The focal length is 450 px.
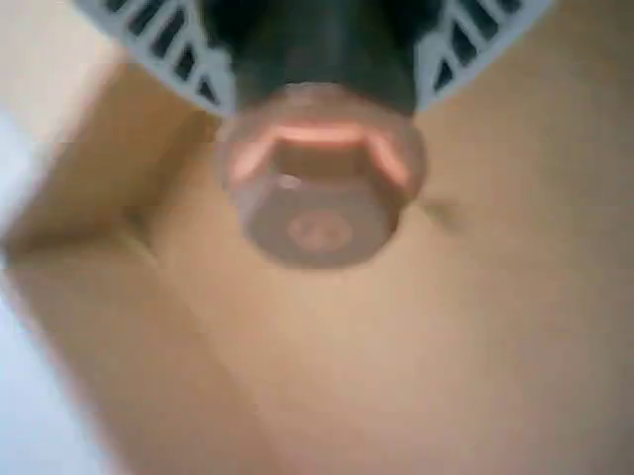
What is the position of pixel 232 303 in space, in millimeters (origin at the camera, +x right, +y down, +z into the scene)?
(-45, 31, 210)

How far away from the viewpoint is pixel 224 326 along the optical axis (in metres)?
0.210

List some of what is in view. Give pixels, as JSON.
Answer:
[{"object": "cardboard box", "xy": [466, 337]}, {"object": "sleeved bolt", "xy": [319, 193]}]

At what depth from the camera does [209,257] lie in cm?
20.8

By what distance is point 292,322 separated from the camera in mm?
212

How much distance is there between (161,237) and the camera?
205 millimetres

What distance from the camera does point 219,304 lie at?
0.210m

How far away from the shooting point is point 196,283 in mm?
208

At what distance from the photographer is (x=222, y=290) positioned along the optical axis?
0.687ft

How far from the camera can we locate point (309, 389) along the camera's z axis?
0.694 ft

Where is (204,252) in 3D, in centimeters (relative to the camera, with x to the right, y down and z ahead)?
(-5.8, 0.7, 20.8)
